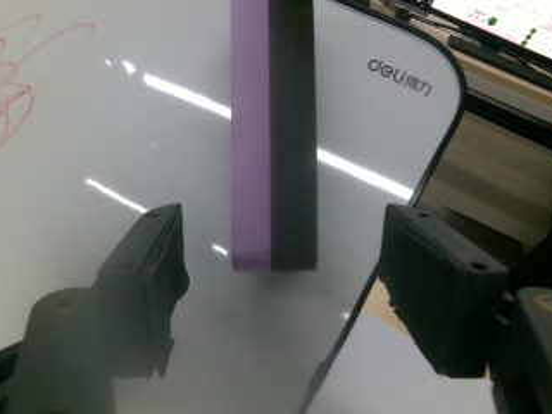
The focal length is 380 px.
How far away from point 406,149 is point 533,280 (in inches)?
58.71

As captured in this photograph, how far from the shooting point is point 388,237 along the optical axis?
0.337ft

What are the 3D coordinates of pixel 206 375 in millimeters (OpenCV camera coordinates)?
(-31, 75, 165)

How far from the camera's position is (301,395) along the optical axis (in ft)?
0.534

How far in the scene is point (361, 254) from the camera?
167 mm

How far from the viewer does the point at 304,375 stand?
164 mm

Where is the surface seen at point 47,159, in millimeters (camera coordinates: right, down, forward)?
(-112, -23, 175)

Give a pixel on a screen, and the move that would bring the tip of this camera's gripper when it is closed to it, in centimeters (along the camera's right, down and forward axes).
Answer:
(540, 26), offset (93.8, -64.8, 128.3)

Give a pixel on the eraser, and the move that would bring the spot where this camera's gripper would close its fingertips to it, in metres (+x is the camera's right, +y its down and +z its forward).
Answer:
(273,130), offset (-0.002, -0.031, 0.007)

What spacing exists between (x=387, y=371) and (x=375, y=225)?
226 mm

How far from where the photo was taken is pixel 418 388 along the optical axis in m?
0.335

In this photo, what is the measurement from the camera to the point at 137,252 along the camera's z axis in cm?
7.6

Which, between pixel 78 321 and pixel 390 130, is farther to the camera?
pixel 390 130

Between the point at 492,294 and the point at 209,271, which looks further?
the point at 209,271

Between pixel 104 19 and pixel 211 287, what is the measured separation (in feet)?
0.462

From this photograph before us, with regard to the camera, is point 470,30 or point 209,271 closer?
point 209,271

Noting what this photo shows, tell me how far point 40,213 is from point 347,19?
0.171m

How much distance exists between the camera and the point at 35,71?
17.8 cm

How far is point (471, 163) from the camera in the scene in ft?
4.614
